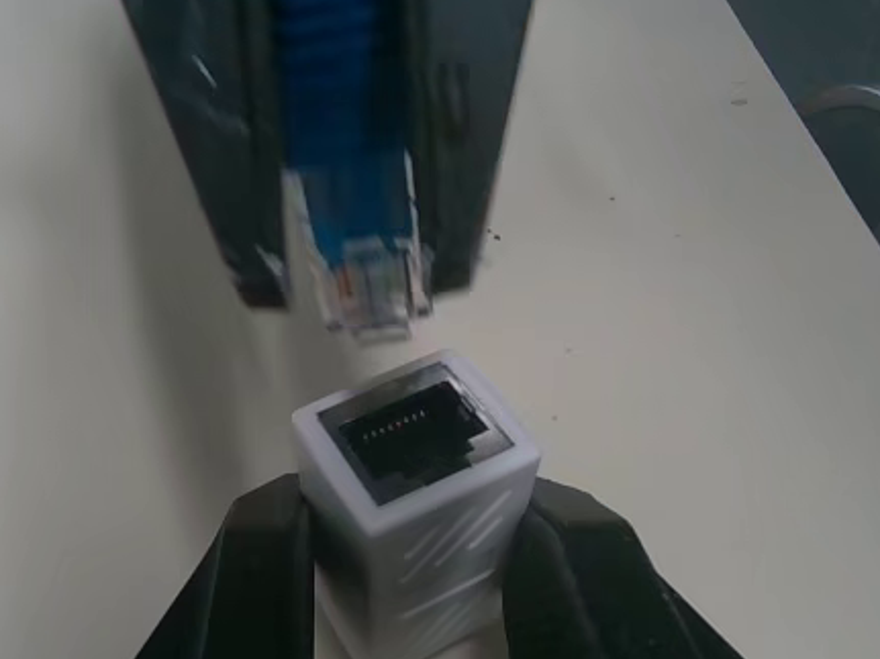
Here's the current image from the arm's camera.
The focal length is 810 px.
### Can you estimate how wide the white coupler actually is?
about 2.3 cm

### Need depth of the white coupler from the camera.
about 7.7 cm

